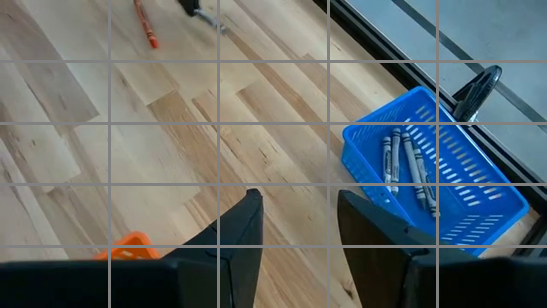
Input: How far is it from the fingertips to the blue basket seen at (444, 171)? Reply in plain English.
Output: Measured at the fingertips, my distance to the blue basket seen at (444, 171) is 0.265 metres.
